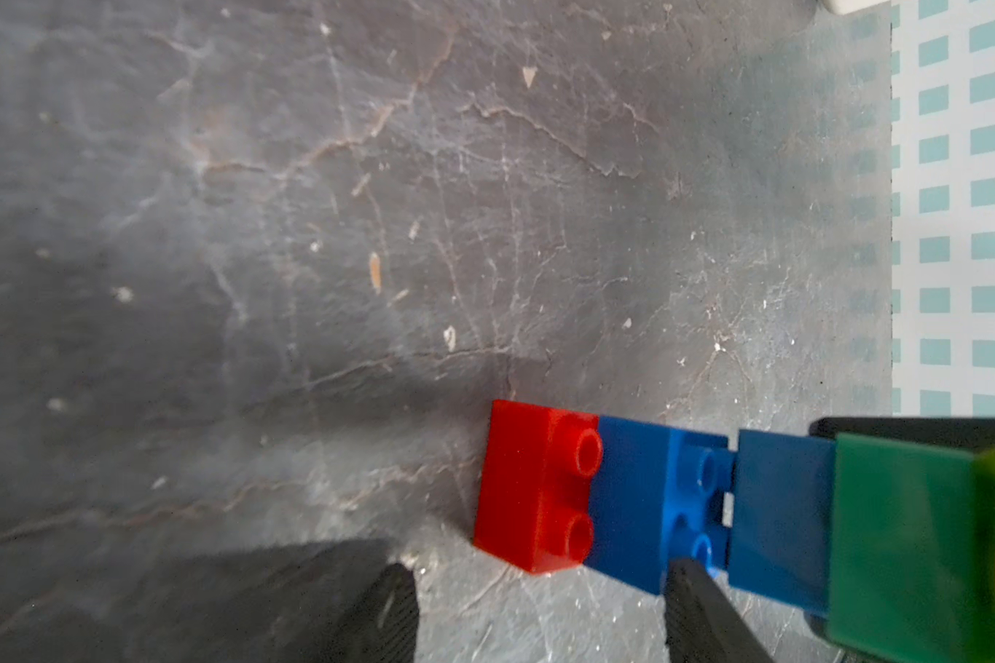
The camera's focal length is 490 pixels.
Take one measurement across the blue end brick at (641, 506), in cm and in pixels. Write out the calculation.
Actual size ≈ 3.1 cm
Opposite edges: (589, 500), (721, 516)
Size in pixels = √((721 - 589)² + (516 - 500)²) = 133 px
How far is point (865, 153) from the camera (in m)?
0.478
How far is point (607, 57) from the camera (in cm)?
15.3
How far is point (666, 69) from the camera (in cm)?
18.1
